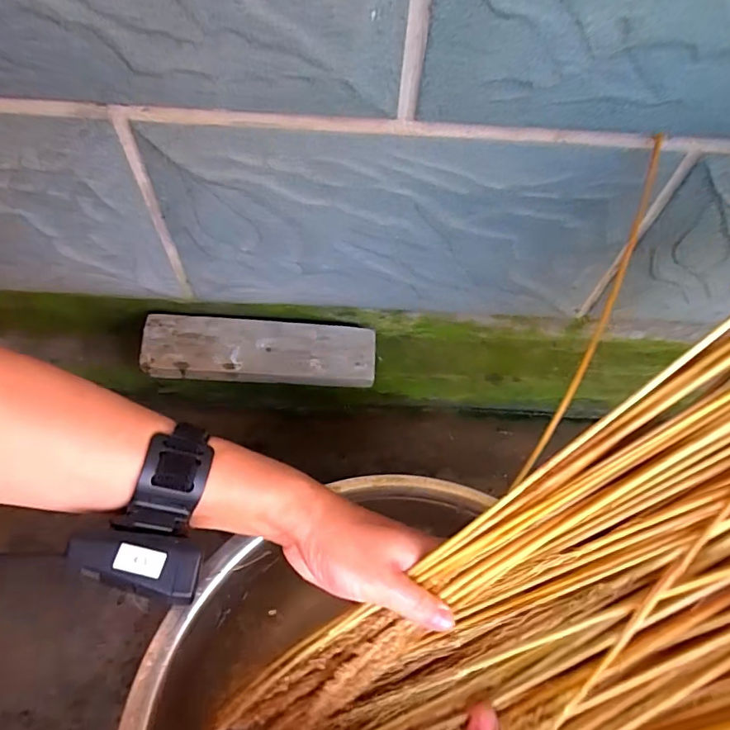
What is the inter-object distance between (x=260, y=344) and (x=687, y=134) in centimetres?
40.2

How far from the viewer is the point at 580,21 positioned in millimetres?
277

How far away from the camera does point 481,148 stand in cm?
35.4

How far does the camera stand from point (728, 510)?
255mm

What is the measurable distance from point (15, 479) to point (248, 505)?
121mm

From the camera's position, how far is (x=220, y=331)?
52.5 cm

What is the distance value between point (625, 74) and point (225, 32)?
24.5 centimetres

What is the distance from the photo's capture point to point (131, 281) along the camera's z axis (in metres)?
0.485

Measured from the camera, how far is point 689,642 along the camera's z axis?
0.265 m

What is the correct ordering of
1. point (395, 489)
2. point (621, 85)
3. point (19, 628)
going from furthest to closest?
point (19, 628)
point (395, 489)
point (621, 85)

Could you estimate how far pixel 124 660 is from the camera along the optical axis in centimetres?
46.4

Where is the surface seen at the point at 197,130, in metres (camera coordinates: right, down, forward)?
(-0.120, -0.168, 0.353)

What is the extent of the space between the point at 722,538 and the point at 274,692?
307 mm

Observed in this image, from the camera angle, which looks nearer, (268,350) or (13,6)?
(13,6)

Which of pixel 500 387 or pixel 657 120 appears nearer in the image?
pixel 657 120

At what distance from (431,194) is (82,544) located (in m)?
0.330

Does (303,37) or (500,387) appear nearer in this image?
(303,37)

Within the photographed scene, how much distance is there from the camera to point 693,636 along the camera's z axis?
0.264 m

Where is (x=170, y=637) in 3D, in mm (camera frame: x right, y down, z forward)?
(-142, 199, 361)

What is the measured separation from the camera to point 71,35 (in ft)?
0.972

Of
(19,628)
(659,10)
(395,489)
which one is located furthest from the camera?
(19,628)

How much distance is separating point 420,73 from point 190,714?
487mm

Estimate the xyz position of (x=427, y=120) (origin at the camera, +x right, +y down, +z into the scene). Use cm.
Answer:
(4.3, -16.9, 34.1)
